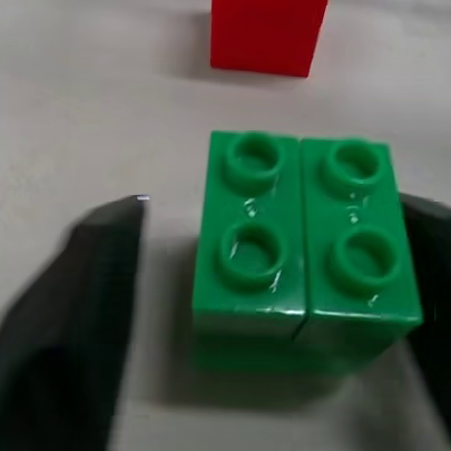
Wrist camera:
Q1. The green cube at (362,294): how wide?
A1. 0.018 metres

Q2. Check the length of the green cube at (362,294).
A2. 0.043 metres

Q3. Estimate the camera's range to the green cube at (362,294).
A3. 0.067 metres

